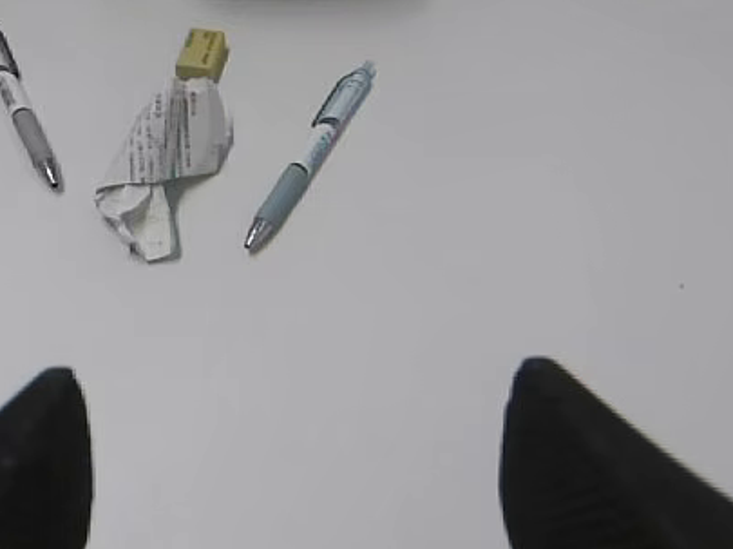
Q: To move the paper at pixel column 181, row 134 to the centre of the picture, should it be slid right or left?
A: right
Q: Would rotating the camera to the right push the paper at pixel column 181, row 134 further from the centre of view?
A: yes
